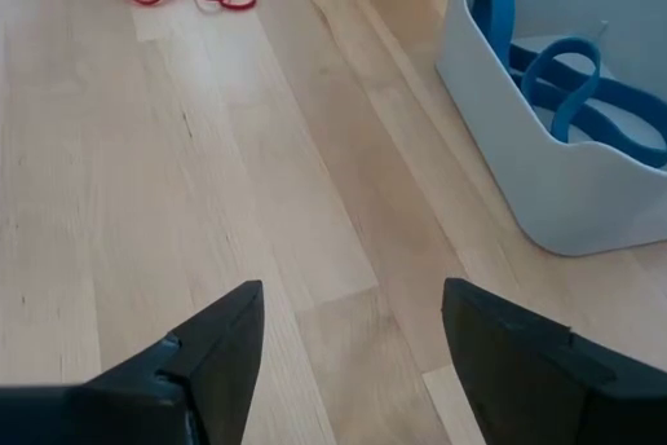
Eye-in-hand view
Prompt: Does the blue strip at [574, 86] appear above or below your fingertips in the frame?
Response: above

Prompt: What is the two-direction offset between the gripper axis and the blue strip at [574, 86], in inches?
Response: right 6.6; up 1.9

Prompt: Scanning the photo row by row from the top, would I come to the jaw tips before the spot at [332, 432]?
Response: yes

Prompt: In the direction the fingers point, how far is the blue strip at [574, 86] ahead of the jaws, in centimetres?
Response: 20.1

